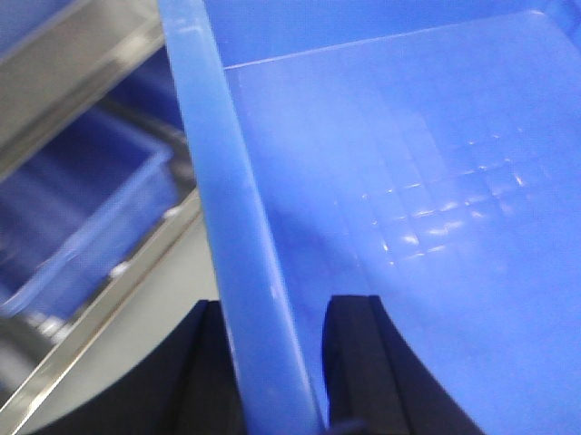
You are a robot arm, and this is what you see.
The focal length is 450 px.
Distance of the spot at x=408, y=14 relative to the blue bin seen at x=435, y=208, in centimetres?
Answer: 16.4 centimetres
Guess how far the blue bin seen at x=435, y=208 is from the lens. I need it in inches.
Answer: 11.3 inches
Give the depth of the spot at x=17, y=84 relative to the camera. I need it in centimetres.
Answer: 43.5 centimetres
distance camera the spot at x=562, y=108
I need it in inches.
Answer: 13.4 inches
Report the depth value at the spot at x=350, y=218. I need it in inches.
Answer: 11.0 inches
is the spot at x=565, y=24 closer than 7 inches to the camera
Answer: nope
